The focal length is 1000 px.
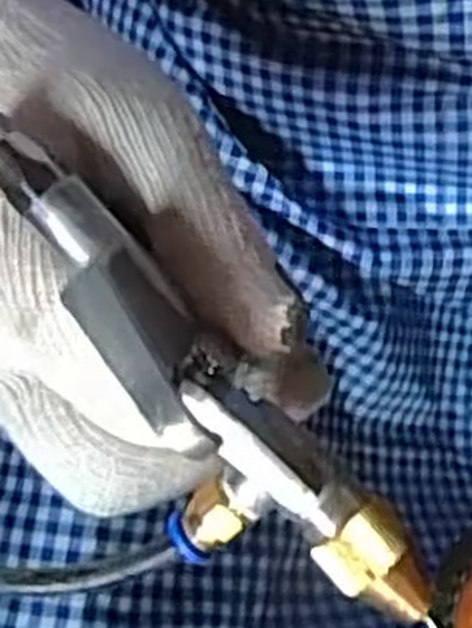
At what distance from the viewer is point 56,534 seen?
37.5cm

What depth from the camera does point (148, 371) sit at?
178mm

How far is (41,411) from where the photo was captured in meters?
0.217

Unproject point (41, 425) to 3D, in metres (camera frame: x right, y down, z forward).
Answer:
(-0.041, 0.023, 0.218)

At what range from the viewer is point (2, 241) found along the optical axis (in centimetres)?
20.9

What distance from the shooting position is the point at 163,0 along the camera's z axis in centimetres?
41.6

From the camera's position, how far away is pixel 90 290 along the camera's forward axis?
0.184 meters

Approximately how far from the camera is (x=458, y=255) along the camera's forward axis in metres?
0.436

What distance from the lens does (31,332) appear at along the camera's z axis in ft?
0.687

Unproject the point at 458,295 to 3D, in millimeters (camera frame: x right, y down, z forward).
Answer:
(103, -9, 455)

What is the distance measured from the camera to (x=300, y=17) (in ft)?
1.305

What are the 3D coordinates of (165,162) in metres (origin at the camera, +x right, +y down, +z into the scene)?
(-0.015, -0.033, 0.213)
